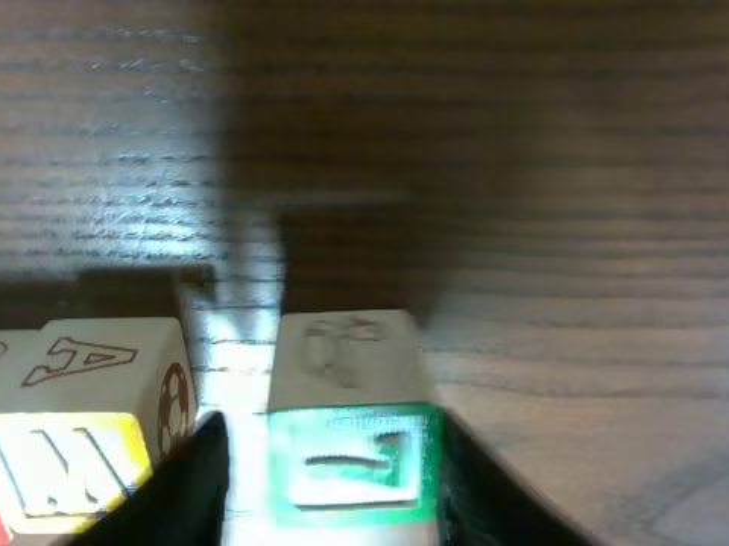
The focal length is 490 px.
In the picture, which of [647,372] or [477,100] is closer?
[477,100]

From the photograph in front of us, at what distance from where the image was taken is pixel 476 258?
0.349 feet

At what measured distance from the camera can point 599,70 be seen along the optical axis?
92 millimetres

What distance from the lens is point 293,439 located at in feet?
0.27

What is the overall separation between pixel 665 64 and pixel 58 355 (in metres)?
0.13

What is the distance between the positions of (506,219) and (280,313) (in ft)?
0.17

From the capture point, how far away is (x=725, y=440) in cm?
13.7

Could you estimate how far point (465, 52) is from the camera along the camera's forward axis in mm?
88

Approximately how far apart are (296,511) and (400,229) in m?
0.06

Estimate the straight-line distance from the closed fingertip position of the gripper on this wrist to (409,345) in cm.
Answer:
2.7

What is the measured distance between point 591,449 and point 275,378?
93mm

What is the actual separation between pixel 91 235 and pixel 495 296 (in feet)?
0.28

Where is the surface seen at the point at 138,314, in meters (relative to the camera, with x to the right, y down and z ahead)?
(-0.050, 0.009, 0.104)

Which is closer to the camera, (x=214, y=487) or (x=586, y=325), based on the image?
(x=214, y=487)

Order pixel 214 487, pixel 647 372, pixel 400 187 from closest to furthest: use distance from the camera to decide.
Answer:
pixel 214 487, pixel 400 187, pixel 647 372

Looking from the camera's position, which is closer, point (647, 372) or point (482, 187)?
point (482, 187)

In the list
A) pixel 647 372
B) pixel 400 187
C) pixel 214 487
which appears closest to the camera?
pixel 214 487

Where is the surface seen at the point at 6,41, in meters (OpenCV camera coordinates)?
(-0.062, -0.040, 0.079)

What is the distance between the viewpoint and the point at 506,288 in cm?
11.0

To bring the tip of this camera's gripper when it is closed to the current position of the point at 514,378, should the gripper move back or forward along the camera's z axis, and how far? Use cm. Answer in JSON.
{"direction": "forward", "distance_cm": 2.7}

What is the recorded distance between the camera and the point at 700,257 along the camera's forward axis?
0.11m

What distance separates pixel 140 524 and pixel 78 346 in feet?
0.17

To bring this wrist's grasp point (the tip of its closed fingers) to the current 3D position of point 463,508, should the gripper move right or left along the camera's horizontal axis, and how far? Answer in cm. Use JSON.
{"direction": "right", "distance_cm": 2.3}

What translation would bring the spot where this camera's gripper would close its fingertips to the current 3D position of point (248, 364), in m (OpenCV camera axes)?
(-0.018, -0.013, 0.018)

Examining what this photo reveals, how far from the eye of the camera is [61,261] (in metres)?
0.10

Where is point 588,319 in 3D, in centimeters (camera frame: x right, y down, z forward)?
(5.0, 1.0, 11.6)

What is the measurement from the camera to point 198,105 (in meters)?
0.09
